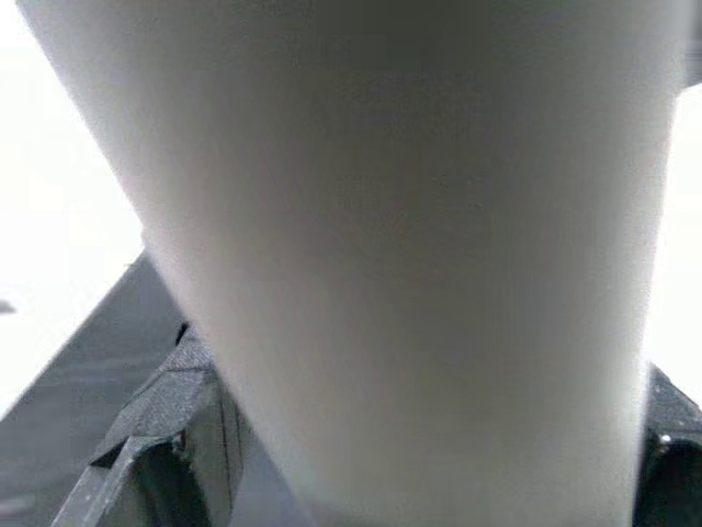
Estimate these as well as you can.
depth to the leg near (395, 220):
4.1 cm
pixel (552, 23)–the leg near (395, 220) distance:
2.0 cm
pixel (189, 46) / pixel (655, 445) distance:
7.2 cm
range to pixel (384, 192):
4.0 cm
